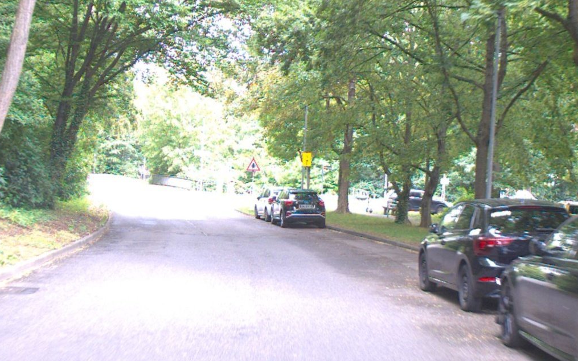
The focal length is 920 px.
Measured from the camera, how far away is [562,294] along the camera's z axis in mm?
7553

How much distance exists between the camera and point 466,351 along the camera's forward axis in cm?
899

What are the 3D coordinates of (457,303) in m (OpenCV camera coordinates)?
(2.38, 1.66, 12.89)

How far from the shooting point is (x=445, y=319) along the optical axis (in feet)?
36.7

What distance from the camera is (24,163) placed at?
1063 inches

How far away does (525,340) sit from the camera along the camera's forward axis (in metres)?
9.09

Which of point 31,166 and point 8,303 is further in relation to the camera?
point 31,166

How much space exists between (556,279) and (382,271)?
398 inches

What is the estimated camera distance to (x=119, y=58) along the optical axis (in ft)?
112

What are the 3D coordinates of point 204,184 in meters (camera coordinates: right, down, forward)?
(-7.09, 0.37, 77.91)

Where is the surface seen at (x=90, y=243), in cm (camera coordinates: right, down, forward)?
(-532, 161, 2494)

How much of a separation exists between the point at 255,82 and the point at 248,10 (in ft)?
50.8

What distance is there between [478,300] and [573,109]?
21874 millimetres

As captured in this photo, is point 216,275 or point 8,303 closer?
point 8,303

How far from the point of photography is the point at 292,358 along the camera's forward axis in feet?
28.0

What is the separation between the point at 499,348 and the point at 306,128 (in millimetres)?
41242

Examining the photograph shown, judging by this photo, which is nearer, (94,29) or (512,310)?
(512,310)

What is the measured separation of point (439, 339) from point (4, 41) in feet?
56.3

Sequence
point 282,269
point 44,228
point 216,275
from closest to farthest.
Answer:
1. point 216,275
2. point 282,269
3. point 44,228

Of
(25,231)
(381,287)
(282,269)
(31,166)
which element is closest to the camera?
(381,287)

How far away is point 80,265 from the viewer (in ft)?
59.9

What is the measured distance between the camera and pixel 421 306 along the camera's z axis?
491 inches

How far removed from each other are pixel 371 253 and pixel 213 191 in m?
53.8
